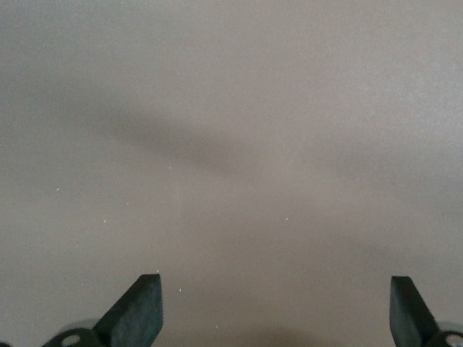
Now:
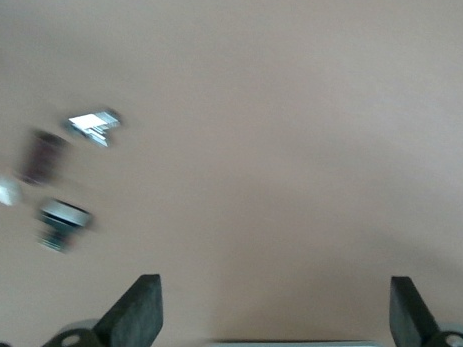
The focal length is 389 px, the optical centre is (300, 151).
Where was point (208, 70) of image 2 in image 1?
[16, 49]
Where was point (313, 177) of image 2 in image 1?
[241, 214]
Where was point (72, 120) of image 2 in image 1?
out of view
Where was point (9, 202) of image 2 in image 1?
out of view
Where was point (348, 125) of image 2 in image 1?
[286, 117]
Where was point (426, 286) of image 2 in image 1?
out of view
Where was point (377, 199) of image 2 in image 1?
[362, 239]
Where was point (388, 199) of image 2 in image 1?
[381, 237]
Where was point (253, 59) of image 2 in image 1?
[91, 19]
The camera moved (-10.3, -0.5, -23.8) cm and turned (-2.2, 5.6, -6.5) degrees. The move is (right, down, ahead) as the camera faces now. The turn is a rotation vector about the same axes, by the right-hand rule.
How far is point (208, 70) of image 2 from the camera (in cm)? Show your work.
Same point in image 1: (16, 49)
Lens distortion: small
Corrected for the turn = (16, 49) rotated by (2.2, -5.6, 6.5) degrees = (-35, -13)
Parallax in x = -35 - 208 = -243 px
Pixels from centre = -35 - 300 = -335 px
Depth = (focal length × move right - pixels from centre × move ahead) / parallax = (389 × (-10.3) - (-335) × (-23.8)) / (-243) = (-4006.7 - 7973) / (-243) = -11979.7 / (-243) = 49.3 cm
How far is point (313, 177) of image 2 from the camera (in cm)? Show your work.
Same point in image 1: (241, 214)
Lens distortion: small
Corrected for the turn = (241, 214) rotated by (2.2, -5.6, 6.5) degrees = (196, 191)
Parallax in x = 196 - 313 = -117 px
Pixels from centre = 196 - 300 = -104 px
Depth = (focal length × move right - pixels from centre × move ahead) / parallax = (389 × (-10.3) - (-104) × (-23.8)) / (-117) = (-4006.7 - 2475.2) / (-117) = -6481.9 / (-117) = 55.4 cm
